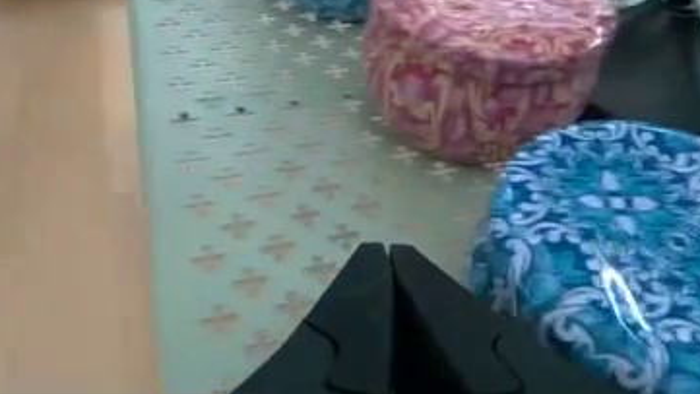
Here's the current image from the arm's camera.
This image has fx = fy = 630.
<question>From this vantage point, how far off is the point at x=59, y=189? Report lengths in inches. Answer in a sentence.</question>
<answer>The photo places the point at x=59, y=189 at a depth of 12.8 inches.</answer>
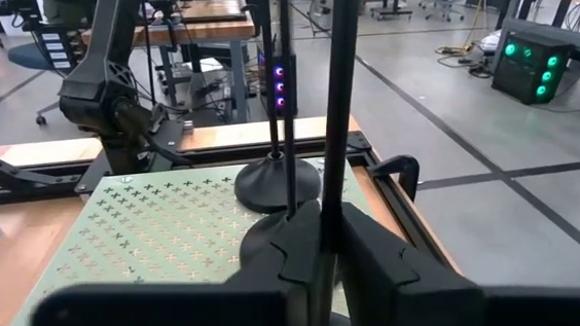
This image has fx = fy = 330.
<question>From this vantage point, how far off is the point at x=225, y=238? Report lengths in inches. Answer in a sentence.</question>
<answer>The photo places the point at x=225, y=238 at a depth of 8.9 inches.</answer>
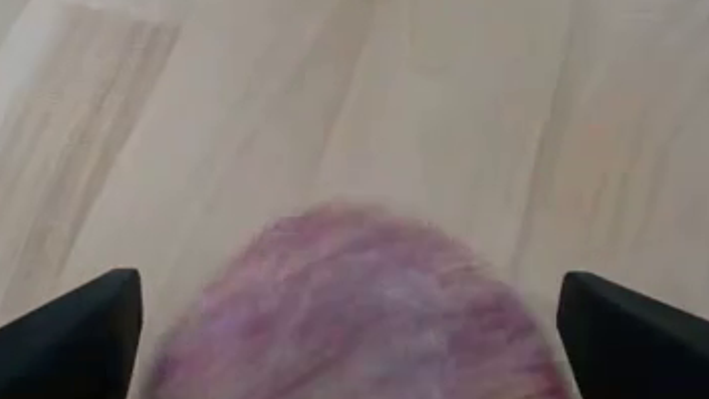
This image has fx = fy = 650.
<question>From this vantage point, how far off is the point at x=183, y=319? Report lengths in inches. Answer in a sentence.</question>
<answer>The photo places the point at x=183, y=319 at a depth of 5.3 inches.</answer>
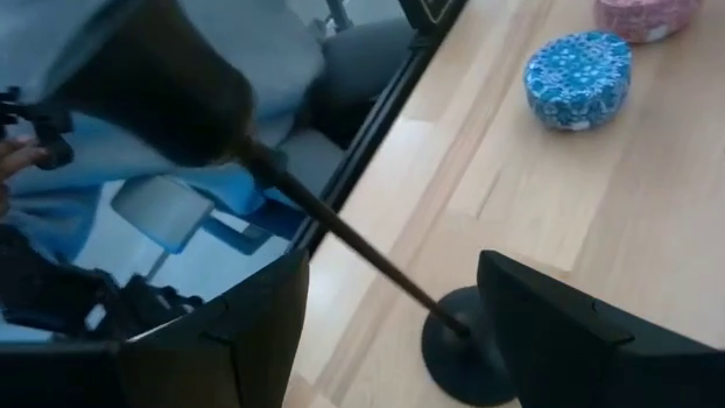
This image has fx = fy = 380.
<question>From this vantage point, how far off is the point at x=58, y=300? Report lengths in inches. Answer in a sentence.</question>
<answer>The photo places the point at x=58, y=300 at a depth of 15.9 inches.</answer>
